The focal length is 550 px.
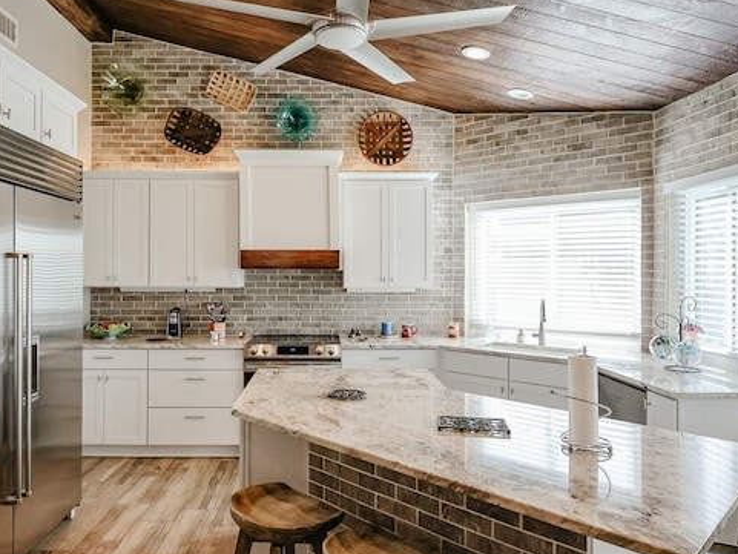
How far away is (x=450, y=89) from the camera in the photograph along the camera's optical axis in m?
4.37

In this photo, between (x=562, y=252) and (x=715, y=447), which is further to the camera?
(x=562, y=252)

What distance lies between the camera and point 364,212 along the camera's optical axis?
182 inches

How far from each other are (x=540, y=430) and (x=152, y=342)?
10.7 feet

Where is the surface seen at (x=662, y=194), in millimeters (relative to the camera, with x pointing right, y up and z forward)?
(2103, 595, 4130)

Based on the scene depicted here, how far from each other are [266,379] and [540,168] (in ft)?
10.0

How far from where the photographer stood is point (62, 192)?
112 inches

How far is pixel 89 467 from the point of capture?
12.9 feet

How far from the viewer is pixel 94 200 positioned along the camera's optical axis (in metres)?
4.41

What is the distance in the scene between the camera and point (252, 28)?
3.99 metres

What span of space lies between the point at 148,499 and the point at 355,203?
2.71 meters

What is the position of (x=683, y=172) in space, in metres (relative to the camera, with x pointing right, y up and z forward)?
(2.12, 0.70, 3.88)

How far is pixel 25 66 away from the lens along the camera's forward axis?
2564 mm

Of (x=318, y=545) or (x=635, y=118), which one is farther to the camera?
(x=635, y=118)

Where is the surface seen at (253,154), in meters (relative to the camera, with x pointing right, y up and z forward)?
(-0.94, 0.99, 4.40)

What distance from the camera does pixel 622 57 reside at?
10.9 feet

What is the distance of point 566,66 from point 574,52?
22 cm

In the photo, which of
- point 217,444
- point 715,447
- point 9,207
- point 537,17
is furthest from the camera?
point 217,444

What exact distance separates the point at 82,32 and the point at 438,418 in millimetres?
4560

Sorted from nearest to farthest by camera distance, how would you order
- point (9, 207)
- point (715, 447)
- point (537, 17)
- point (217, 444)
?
point (715, 447) → point (9, 207) → point (537, 17) → point (217, 444)

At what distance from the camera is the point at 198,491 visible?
139 inches

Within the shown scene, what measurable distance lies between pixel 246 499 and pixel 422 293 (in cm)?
329

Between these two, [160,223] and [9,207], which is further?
[160,223]
